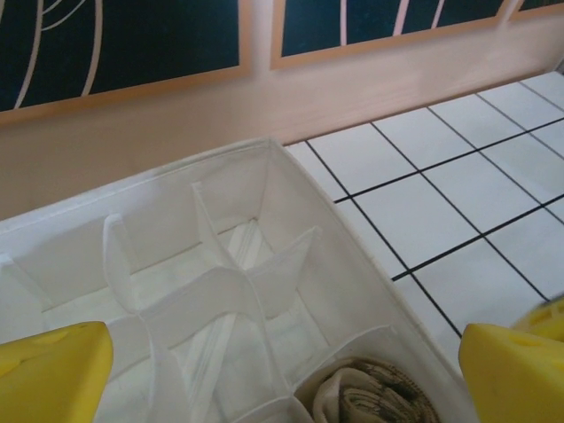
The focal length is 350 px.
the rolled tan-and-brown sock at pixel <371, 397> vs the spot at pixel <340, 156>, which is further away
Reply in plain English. Of the rolled tan-and-brown sock at pixel <371, 397> and the spot at pixel <340, 156>, the camera is farther from the spot at pixel <340, 156>.
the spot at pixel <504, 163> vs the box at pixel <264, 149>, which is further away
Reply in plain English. Of the spot at pixel <504, 163> and the box at pixel <264, 149>, the camera is farther from the spot at pixel <504, 163>.
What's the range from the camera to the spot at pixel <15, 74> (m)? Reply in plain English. The distance between the lens and the spot at pixel <15, 74> is 0.244 metres.
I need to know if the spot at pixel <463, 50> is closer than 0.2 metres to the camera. nope
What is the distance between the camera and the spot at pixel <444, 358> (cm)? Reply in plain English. The spot at pixel <444, 358> lies at roughly 17.2 centimetres from the camera.
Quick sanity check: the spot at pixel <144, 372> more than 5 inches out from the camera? yep
